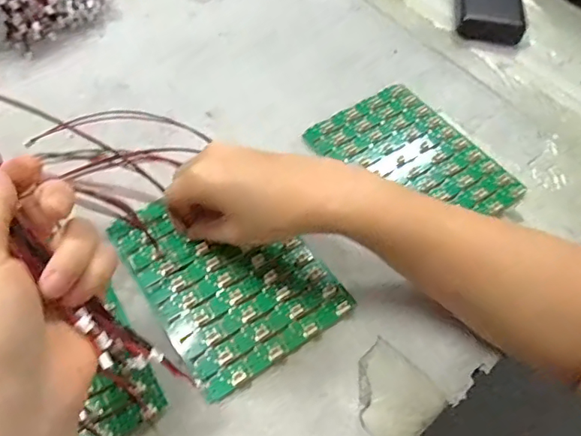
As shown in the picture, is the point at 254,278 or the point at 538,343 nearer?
the point at 538,343

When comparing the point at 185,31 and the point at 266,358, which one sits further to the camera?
the point at 185,31

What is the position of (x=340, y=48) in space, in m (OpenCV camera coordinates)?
(0.054, -0.184, 0.553)

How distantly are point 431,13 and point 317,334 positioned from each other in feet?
1.361

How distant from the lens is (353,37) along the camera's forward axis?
560mm

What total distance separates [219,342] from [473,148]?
0.286 metres

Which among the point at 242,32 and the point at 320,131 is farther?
the point at 242,32

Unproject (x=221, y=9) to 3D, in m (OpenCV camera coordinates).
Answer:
(-0.078, -0.238, 0.579)

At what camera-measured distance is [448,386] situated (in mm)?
357

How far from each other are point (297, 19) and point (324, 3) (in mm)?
43

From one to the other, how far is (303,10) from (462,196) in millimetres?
292

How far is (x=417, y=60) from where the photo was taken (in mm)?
546

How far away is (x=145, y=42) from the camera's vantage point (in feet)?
1.751

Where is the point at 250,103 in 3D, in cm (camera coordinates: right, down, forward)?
(-4.0, -11.3, 50.2)

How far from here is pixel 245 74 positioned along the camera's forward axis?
522 mm

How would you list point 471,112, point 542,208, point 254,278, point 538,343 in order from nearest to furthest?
1. point 538,343
2. point 254,278
3. point 542,208
4. point 471,112

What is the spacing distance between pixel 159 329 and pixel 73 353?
11.8 centimetres

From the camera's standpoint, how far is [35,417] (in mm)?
222

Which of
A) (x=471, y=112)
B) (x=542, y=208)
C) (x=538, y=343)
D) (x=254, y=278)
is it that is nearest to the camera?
(x=538, y=343)

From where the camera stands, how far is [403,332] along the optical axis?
1.216ft

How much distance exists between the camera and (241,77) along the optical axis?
0.520 metres

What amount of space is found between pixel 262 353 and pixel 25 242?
172mm

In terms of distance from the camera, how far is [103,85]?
492mm
